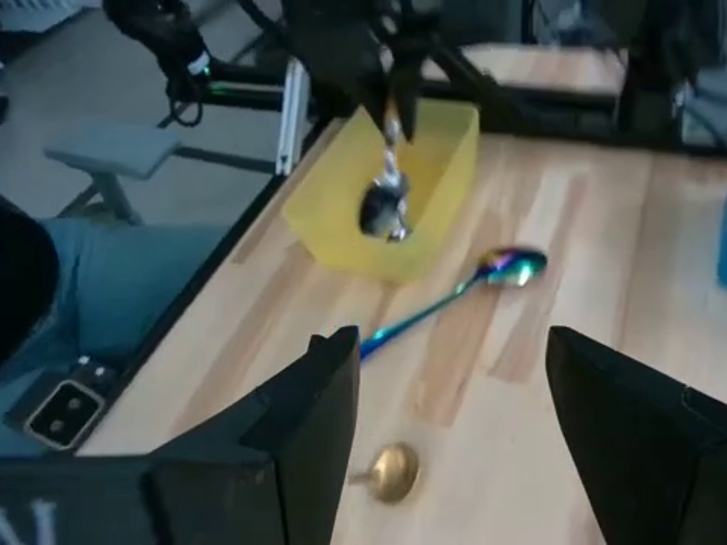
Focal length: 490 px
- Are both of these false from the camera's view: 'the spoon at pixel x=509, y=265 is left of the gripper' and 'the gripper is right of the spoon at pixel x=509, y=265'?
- yes
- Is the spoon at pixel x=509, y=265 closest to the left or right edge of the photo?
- right
